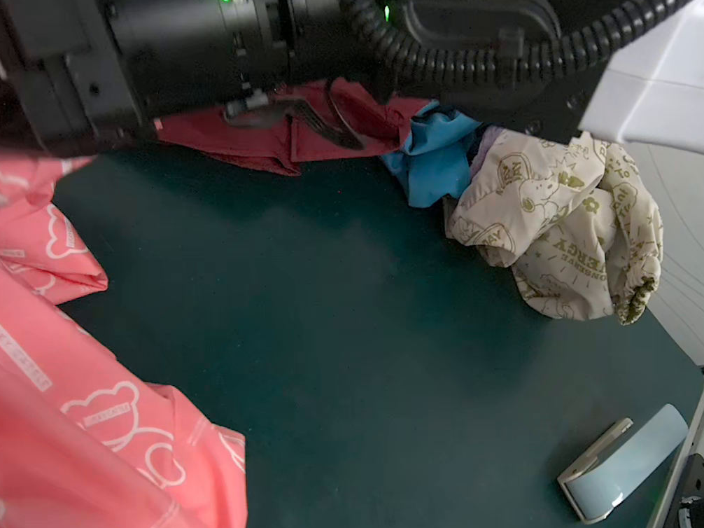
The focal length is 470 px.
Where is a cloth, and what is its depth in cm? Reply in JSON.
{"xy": [557, 216], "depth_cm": 42.0}
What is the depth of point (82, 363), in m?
0.212
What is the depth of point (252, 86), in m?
0.172
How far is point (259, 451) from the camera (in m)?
0.307
